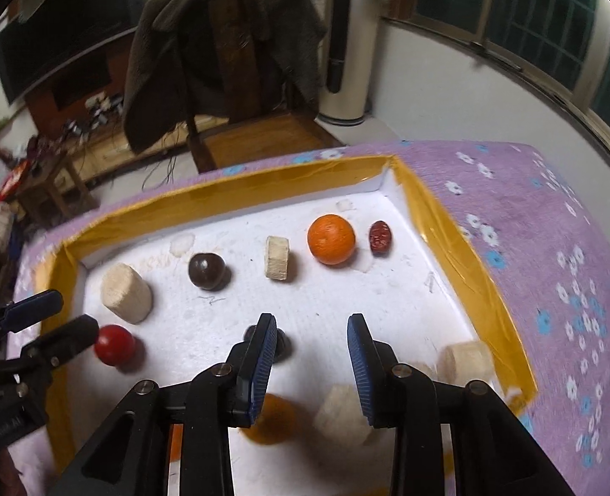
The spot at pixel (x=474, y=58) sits 81 cm from the camera.
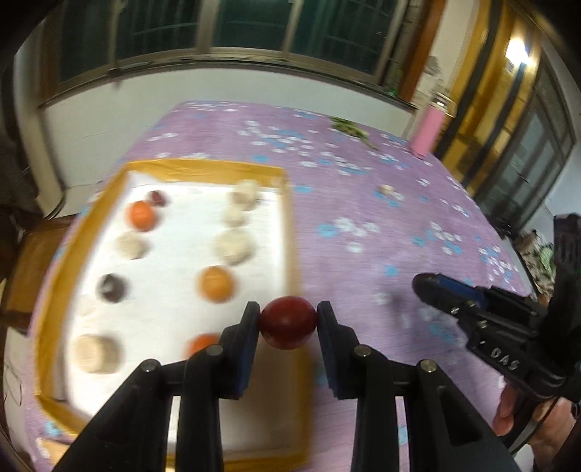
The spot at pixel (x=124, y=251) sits 19 cm from the camera.
